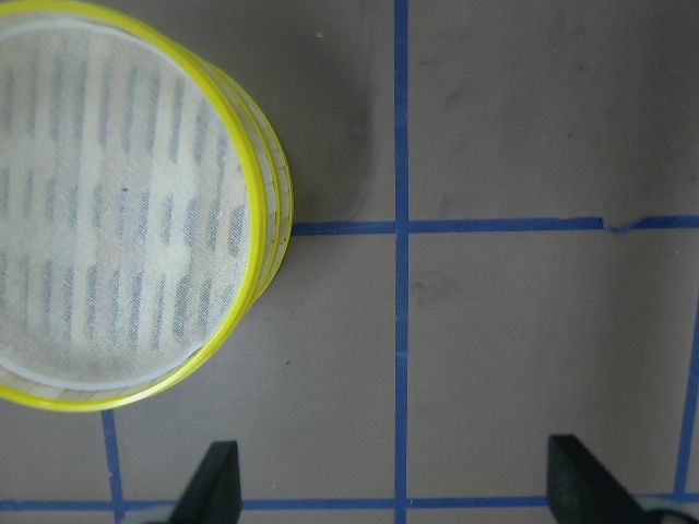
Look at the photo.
1. How far off is the point at 128,358 from the point at 261,88 (millimeters)? Just the number.
206
2. Estimate, in the real 3D scene, the distance from the point at 34,129 to the point at 440,193. Answer in millimeters. Just the number.
266
3. Which of the point at 440,193 and the point at 128,358 is at the front, depth-wise?
point at 128,358
4. How much larger is the depth of the point at 472,274 than that of the point at 62,270 (millimeters)? Just the number.
86
5. distance from camera to the point at 34,129 (millimeters)? Just the number.
287
6. What is the Euclidean distance between the point at 62,270 and the point at 590,488 (millimeters)? Just the number.
304
